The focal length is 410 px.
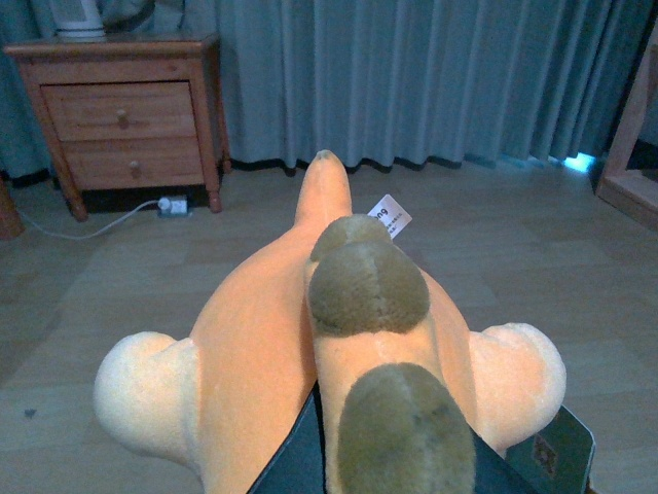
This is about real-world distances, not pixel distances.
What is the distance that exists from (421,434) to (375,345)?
1.7cm

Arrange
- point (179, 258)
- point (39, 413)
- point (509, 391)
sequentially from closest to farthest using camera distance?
point (509, 391), point (39, 413), point (179, 258)

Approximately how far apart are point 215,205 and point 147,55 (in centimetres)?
46.8

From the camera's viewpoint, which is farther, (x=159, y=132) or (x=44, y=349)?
(x=159, y=132)

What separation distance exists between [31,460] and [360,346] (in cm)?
79.4

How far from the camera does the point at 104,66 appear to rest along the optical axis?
113.2 centimetres

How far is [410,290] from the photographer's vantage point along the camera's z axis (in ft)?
0.254

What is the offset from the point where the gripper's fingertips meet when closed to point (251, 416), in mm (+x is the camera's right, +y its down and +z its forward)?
(-30, 25, 17)

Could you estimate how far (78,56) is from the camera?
111.0 centimetres

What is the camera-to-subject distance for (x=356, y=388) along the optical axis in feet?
0.226

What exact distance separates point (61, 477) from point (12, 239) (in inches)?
34.06

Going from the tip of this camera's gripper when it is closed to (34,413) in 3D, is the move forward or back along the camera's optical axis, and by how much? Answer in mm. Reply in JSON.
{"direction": "forward", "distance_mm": 605}

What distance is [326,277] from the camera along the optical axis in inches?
3.08

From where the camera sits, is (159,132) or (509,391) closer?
(509,391)

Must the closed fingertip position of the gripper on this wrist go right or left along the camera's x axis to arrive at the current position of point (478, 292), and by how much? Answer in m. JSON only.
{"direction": "right", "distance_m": 0.337}

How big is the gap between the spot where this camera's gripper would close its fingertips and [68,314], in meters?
1.013

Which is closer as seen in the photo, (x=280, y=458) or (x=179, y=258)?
(x=280, y=458)

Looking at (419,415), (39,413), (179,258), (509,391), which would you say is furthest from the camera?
(179,258)

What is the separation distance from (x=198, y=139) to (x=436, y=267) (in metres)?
0.819

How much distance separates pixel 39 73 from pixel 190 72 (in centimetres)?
40.3

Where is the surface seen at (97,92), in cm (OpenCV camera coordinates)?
(-66.8, -45.6, 116.5)

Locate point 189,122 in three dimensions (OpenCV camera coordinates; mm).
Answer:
(-430, -393, 1253)

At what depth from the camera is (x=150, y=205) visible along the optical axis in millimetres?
1381

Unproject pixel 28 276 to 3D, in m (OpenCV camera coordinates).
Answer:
(-0.769, 0.065, 1.033)

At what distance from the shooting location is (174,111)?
1.229 meters

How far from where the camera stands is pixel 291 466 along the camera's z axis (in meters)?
0.063

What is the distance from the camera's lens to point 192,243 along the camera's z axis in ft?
3.877
